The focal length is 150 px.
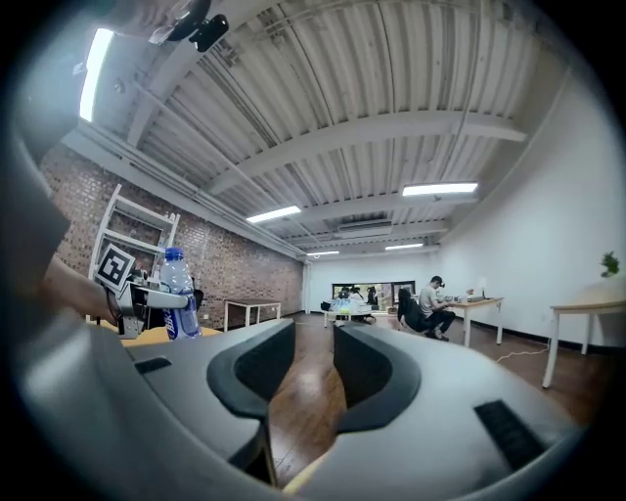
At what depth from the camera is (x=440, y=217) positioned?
3.398 m

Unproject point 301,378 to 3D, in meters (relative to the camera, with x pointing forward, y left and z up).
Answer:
(1.449, 0.130, -1.505)

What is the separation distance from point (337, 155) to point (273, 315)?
4.755 metres

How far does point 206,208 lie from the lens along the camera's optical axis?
2.734 m

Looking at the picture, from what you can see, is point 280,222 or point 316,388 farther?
point 280,222

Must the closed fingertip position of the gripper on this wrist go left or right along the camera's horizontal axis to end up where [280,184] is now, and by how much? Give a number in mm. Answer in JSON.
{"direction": "left", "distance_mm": 601}

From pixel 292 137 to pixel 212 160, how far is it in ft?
4.637

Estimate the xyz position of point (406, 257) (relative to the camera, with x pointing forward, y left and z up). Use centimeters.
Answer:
(464.8, -323.8, -22.0)

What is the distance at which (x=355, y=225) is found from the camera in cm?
372.7

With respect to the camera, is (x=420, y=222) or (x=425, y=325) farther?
(x=420, y=222)

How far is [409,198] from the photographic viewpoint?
8.213ft

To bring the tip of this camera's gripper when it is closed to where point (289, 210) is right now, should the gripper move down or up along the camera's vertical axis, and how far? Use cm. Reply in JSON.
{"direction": "up", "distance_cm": 72.5}

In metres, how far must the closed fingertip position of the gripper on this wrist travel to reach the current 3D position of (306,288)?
5.925

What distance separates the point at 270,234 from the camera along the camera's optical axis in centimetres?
408.1

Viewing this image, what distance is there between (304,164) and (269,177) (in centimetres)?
69.5

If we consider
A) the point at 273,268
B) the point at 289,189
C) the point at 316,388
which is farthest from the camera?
the point at 273,268

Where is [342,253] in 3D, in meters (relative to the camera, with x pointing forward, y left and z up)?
(5.321, -1.091, -0.090)

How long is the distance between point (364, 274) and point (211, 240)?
186.29 inches

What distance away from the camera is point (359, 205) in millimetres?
2888

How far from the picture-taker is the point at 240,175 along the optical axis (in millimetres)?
1994

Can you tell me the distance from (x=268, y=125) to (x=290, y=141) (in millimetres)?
345

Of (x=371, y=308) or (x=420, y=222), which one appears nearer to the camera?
(x=371, y=308)

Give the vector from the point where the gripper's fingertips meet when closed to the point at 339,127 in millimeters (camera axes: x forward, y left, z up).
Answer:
(1285, -316, 1462)

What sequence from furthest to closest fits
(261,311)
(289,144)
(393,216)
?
(261,311) → (393,216) → (289,144)

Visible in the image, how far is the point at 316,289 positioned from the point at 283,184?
419.4 centimetres

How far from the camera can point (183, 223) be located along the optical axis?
227.9 centimetres

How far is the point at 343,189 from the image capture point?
106.39 inches
